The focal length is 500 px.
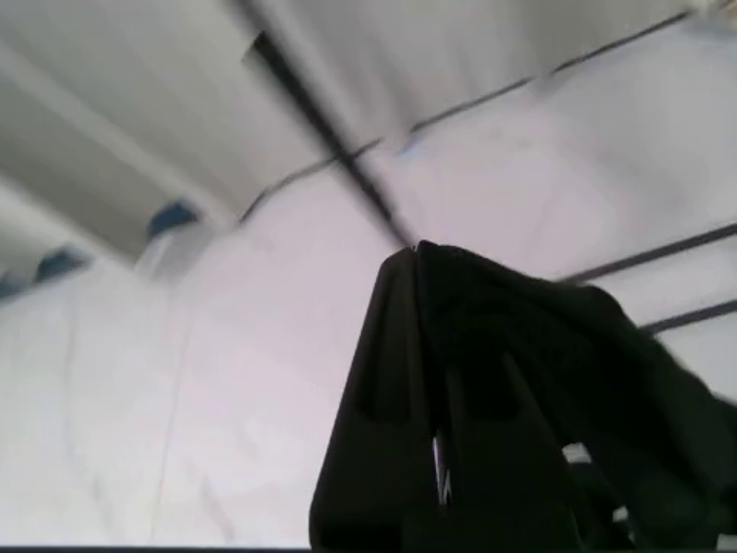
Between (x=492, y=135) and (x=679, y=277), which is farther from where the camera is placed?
(x=492, y=135)

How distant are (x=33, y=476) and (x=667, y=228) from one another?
66.72 inches

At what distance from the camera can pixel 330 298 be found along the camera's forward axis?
4.056 ft

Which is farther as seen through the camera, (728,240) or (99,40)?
(99,40)

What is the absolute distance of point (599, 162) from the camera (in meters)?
1.076

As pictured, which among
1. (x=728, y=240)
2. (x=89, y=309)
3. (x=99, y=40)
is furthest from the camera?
(x=89, y=309)

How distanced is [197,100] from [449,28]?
613 millimetres

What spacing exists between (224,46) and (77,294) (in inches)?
42.80

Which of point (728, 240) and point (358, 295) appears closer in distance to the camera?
point (728, 240)

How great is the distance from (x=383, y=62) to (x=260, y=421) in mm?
875

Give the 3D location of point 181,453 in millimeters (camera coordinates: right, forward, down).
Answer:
(-450, 1198, 428)

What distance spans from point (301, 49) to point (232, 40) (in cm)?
14.6

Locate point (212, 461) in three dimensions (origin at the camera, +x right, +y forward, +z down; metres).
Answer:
(-0.362, 1.154, 0.430)

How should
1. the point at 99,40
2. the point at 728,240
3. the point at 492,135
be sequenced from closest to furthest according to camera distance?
the point at 728,240 → the point at 99,40 → the point at 492,135

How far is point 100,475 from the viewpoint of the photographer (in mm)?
1274

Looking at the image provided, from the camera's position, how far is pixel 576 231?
1026mm

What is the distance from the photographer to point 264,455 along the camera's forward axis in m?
1.104

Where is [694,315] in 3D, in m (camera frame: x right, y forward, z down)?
(0.561, 0.846, 0.068)

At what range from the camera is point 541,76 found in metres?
1.183

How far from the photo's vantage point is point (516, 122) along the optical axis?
123.1cm

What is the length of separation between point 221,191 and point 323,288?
1.491 feet

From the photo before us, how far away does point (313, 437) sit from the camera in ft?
3.528

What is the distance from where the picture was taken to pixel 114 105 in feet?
3.829
